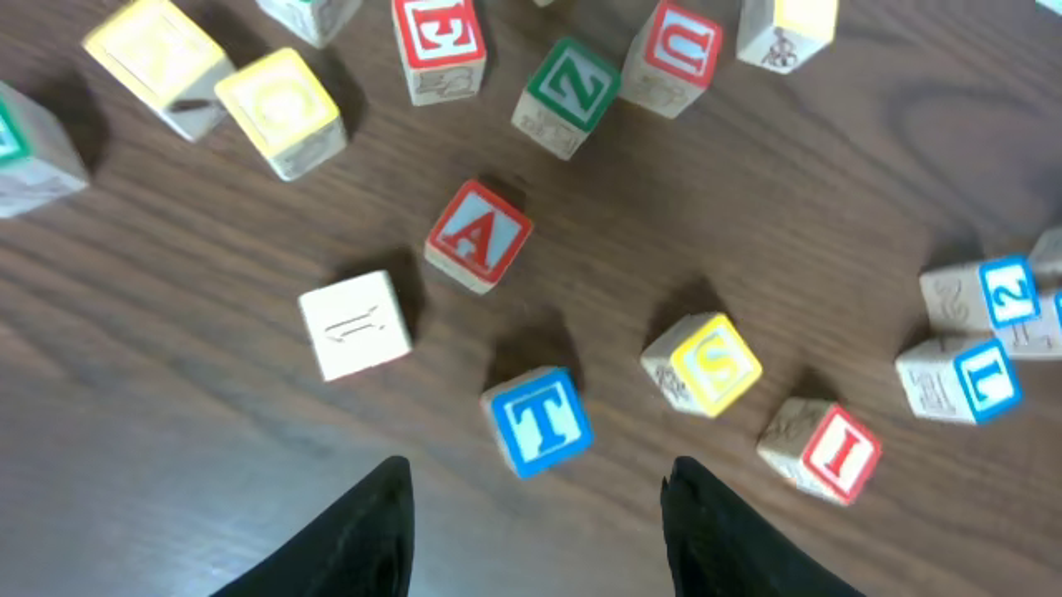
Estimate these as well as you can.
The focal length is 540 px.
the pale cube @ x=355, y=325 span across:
3 centimetres
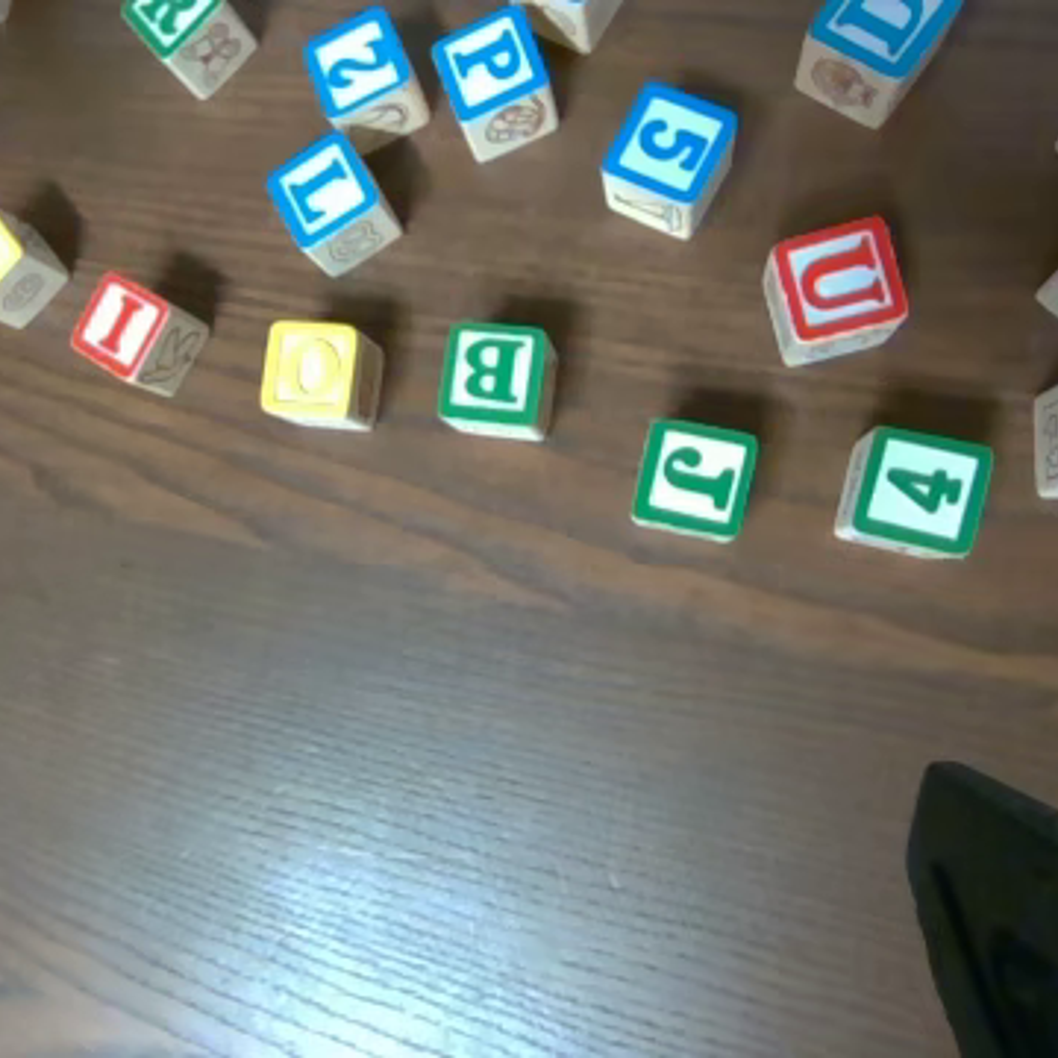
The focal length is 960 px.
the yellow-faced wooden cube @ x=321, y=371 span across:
4 centimetres
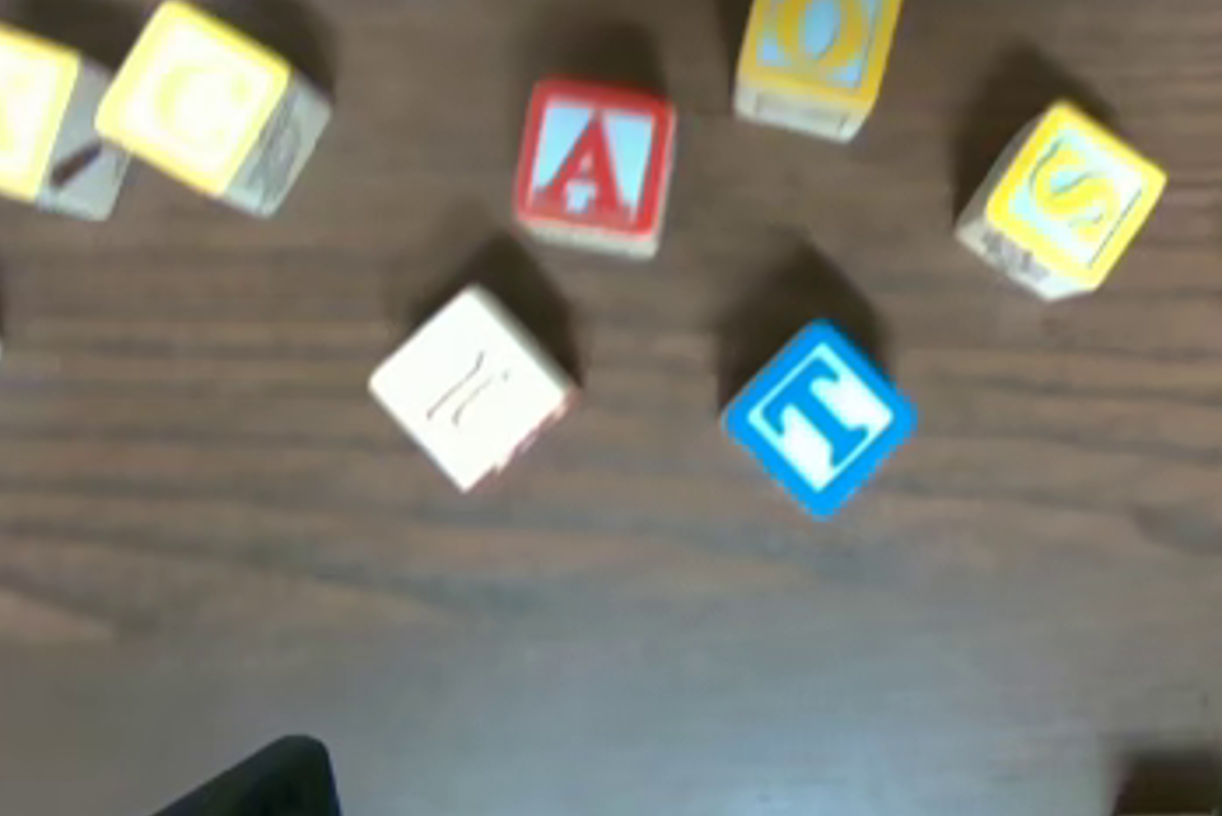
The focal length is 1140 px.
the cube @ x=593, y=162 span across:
3 centimetres
